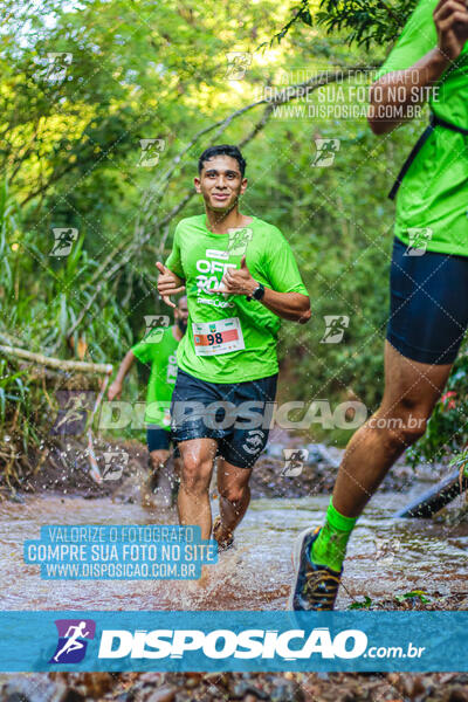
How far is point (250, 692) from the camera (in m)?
2.273
